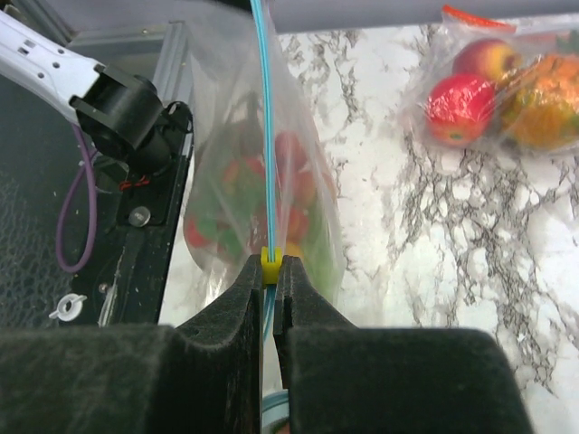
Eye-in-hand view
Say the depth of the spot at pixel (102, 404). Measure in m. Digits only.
0.030

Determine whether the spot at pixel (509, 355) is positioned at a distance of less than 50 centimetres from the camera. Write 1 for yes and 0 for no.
1

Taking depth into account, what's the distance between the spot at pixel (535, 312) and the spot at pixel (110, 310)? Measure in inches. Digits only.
18.8

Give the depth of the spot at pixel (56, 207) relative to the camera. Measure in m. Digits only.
0.502

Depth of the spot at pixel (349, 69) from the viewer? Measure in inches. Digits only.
20.9

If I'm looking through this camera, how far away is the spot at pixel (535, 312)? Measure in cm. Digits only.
36.8

